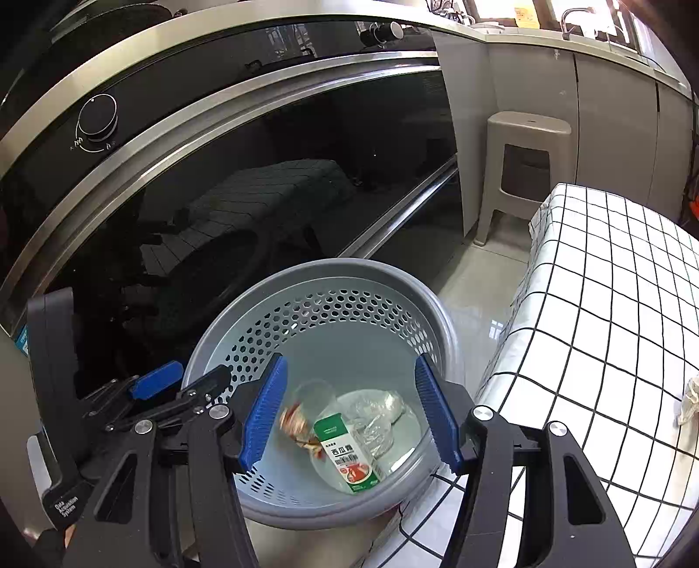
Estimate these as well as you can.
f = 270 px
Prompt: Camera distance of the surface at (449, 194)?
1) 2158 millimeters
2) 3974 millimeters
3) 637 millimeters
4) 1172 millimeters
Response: 3

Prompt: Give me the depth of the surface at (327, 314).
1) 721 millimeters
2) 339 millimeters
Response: 2

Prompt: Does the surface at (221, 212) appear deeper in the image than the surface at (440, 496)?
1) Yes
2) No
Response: 1

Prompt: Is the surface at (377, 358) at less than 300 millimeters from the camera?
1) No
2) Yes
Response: 1

